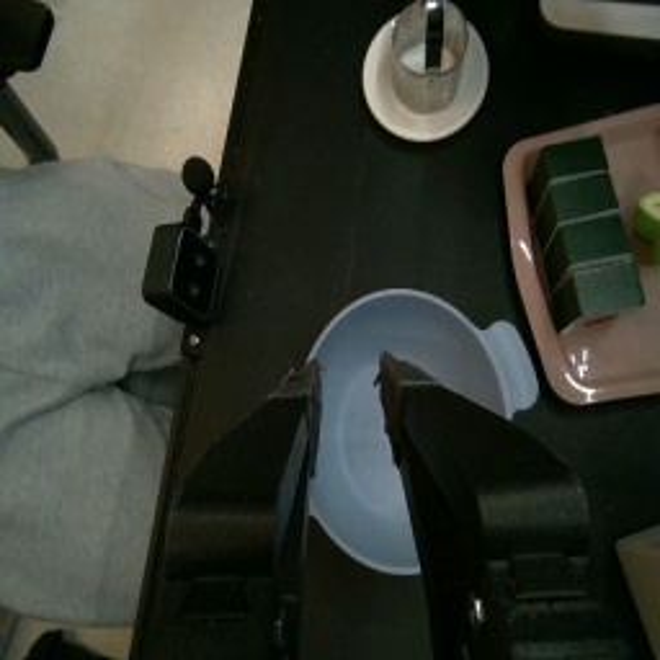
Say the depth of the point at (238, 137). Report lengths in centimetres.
34.4
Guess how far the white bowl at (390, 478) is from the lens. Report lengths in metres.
0.262
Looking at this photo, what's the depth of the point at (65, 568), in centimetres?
43.1
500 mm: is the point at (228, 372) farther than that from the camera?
No
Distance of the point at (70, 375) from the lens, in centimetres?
45.9
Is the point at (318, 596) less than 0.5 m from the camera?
Yes
